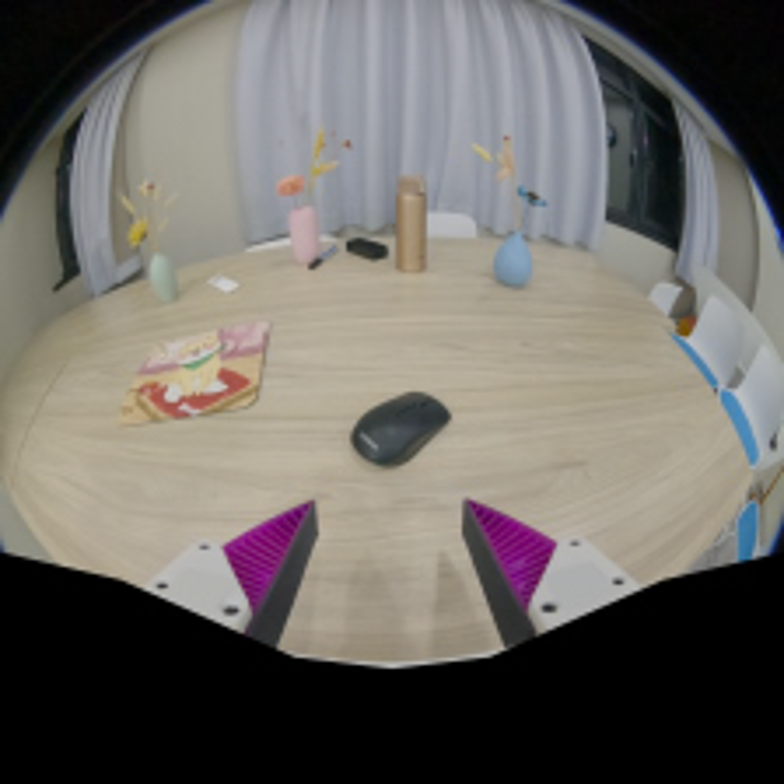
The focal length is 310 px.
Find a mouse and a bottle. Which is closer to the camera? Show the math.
Mouse: at (393, 432), depth ≈ 28.8 cm
Bottle: at (411, 197), depth ≈ 51.8 cm
Depths: 28.8 < 51.8
Closer: mouse
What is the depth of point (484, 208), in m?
1.151
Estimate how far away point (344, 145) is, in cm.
50.1
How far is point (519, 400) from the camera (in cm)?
35.6
